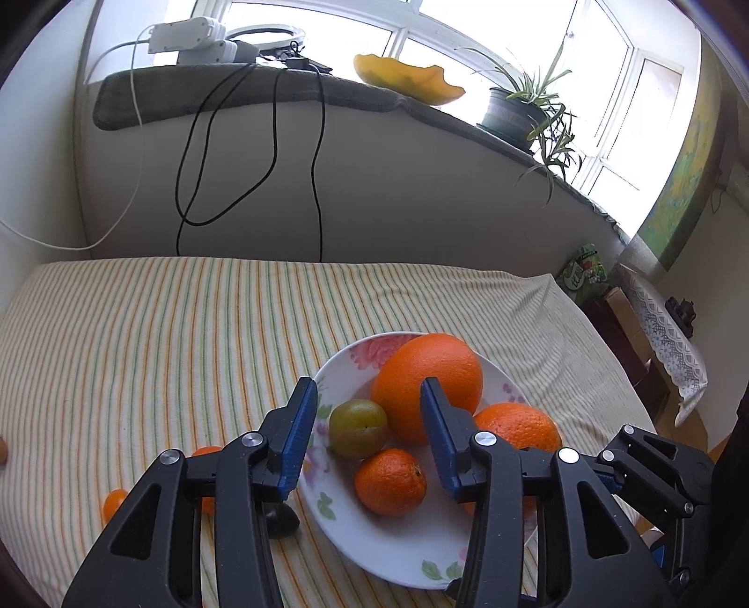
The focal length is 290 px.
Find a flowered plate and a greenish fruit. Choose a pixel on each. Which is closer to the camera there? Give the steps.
Flowered plate: at (374, 547), depth ≈ 10.5 cm
Greenish fruit: at (357, 426), depth ≈ 13.6 cm
Compare the depths: 10.5 < 13.6
Answer: flowered plate
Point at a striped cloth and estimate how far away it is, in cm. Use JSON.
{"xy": [165, 336], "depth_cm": 17.8}
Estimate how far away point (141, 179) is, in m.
0.262
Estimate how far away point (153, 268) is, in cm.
21.8
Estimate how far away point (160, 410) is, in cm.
14.1
